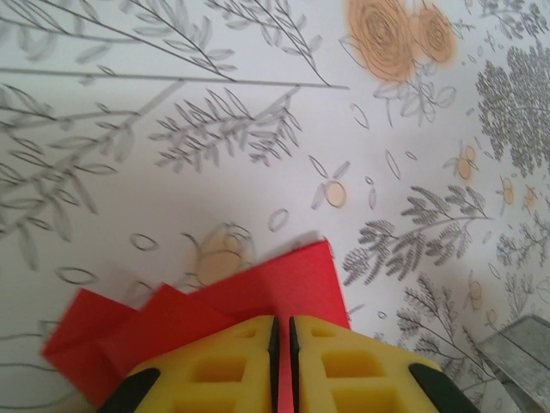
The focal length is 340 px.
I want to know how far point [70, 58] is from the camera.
Close to 0.076 m.
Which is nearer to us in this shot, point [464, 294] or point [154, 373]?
Point [154, 373] is nearer the lens.
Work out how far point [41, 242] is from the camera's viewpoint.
I'd say 0.070 m.
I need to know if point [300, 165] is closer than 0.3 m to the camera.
Yep.
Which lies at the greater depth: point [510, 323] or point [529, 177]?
Farther: point [529, 177]
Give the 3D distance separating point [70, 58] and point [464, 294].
Around 0.174 m.
